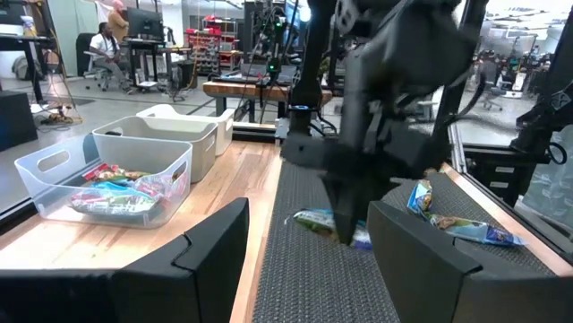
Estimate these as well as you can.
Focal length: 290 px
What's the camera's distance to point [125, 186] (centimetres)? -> 44.7 centimetres
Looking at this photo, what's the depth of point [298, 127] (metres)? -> 0.752 metres
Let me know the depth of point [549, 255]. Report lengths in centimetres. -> 39.2 centimetres
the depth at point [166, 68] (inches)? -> 176.7 inches
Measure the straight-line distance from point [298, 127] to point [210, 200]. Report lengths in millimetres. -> 346 millimetres
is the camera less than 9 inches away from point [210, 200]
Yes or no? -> no
